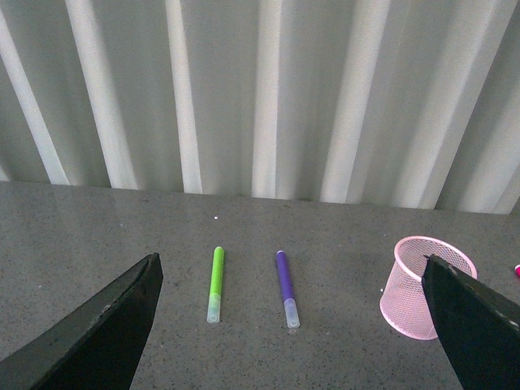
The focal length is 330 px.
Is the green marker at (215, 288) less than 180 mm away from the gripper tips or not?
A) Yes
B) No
B) No

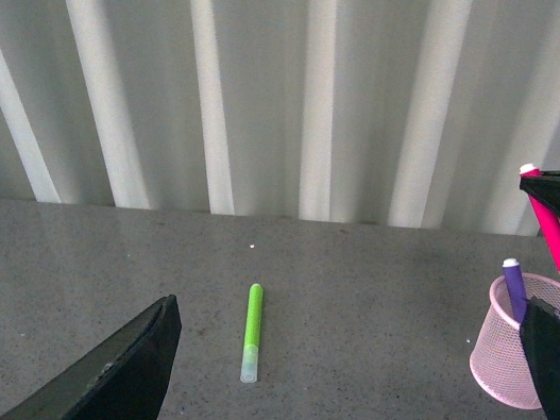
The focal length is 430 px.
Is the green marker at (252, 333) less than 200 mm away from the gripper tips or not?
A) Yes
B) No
B) No

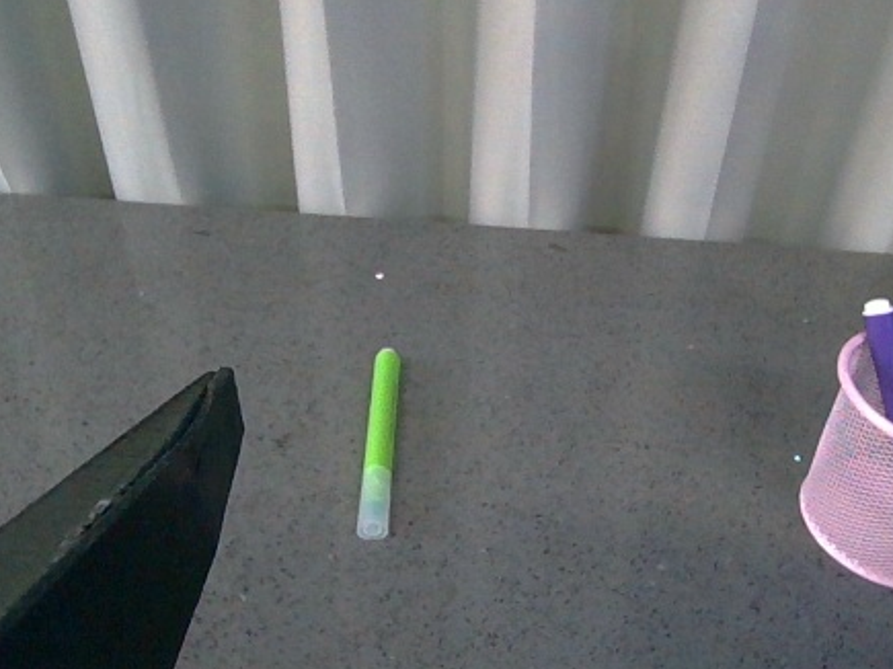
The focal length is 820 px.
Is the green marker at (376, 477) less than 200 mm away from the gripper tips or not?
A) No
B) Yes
A) No

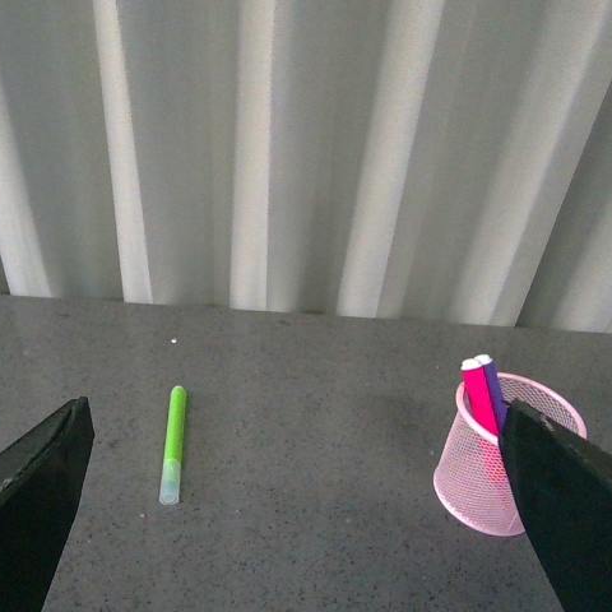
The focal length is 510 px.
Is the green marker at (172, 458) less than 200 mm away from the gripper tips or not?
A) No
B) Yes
A) No

